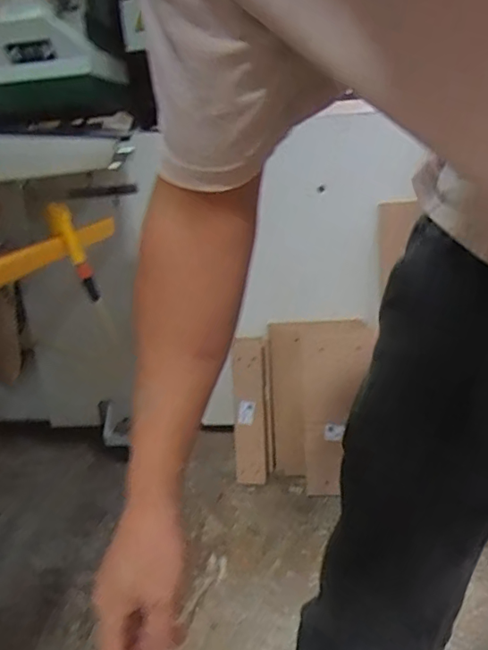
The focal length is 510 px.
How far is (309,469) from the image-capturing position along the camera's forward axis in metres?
1.346

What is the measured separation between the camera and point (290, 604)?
42.17 inches

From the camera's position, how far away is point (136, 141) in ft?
4.325

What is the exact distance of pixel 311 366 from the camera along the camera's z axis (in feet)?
4.467

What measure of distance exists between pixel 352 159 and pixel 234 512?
96.8cm

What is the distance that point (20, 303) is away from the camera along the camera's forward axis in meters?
1.377

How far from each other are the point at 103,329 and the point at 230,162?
4.561 ft

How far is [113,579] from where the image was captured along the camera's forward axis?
40.3 cm

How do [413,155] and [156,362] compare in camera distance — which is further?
[413,155]

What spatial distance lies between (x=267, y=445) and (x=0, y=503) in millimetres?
812

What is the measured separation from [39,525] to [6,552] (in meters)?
0.110

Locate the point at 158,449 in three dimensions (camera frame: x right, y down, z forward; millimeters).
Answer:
(-68, 99, 405)

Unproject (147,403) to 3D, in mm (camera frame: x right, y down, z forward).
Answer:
(-77, 62, 406)

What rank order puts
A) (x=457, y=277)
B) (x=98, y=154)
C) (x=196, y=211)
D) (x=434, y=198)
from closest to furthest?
(x=196, y=211), (x=457, y=277), (x=434, y=198), (x=98, y=154)

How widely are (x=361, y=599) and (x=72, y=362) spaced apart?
133.4 centimetres

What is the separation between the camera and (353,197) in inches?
52.52

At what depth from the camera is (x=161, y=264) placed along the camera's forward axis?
382mm

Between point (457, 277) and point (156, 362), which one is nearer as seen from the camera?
point (156, 362)

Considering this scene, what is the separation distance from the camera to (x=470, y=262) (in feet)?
1.553

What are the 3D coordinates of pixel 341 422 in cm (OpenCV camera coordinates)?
(26.0, 26.0, 135.7)

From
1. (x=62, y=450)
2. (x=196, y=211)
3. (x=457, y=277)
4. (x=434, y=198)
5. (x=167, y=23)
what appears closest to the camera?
(x=167, y=23)

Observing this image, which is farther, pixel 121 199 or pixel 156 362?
pixel 121 199

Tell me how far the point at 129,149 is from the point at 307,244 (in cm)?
52.2
